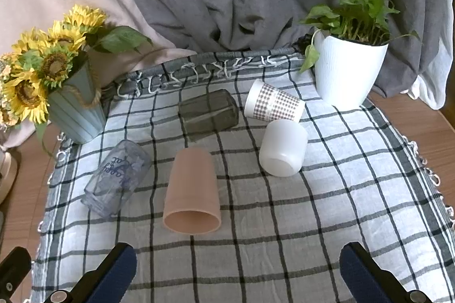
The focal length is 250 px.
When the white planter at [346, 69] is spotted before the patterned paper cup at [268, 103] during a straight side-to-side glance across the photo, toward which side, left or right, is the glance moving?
left

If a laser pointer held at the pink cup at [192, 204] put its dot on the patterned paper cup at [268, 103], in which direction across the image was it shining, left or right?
right

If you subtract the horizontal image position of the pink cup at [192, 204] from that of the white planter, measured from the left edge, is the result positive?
yes

